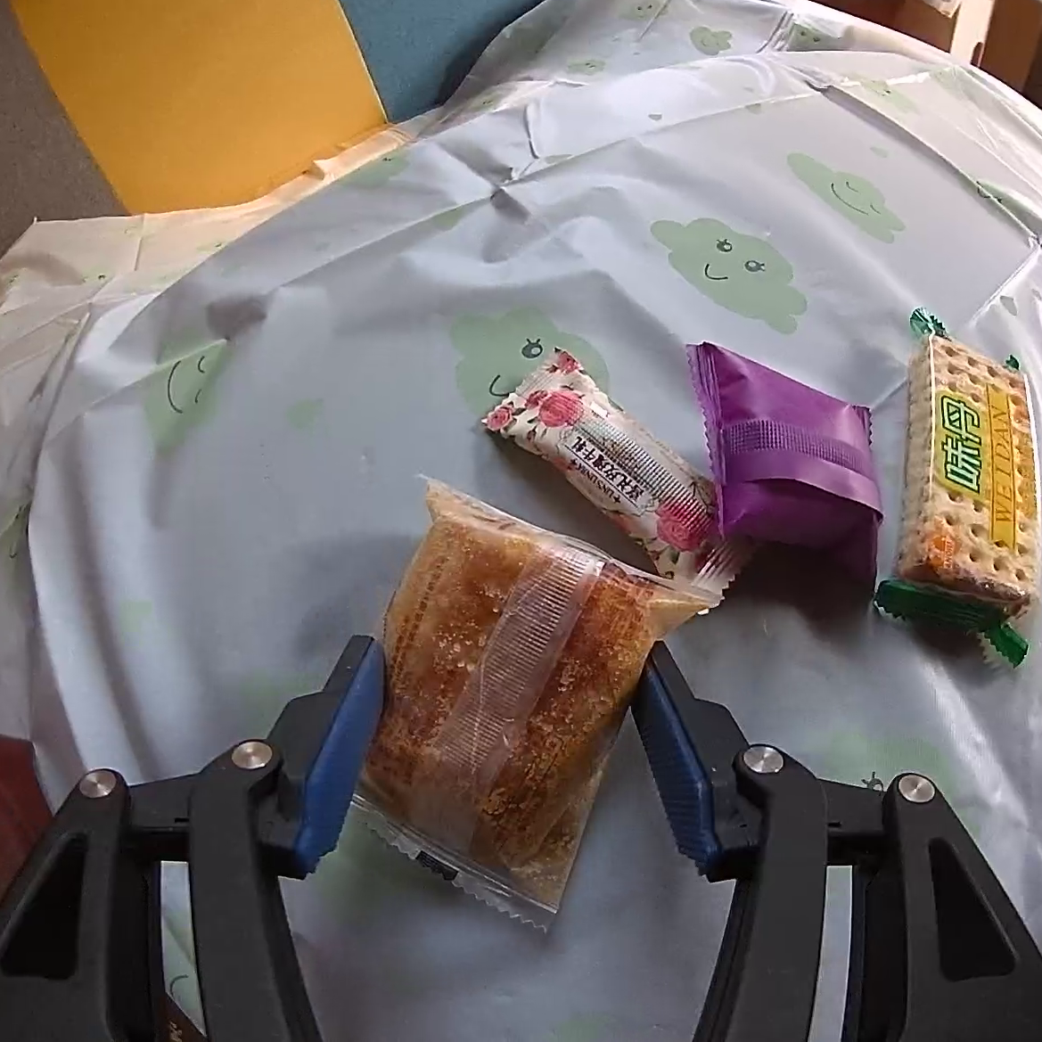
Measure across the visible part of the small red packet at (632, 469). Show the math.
True span ≈ 2.4 cm
Edge pixels: (599, 509), (657, 440)
Apparent span = √((657 - 599)² + (509 - 440)²) = 90 px
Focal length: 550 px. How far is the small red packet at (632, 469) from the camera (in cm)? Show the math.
Distance from the camera = focal length · true span / apparent span = 550 · 2.4 / 90 = 14.7 cm
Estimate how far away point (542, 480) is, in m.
0.15
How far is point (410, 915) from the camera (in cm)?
10.7
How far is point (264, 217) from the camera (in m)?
0.52
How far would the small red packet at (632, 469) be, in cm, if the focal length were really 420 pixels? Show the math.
Distance from the camera = focal length · true span / apparent span = 420 · 2.4 / 90 = 11.2 cm
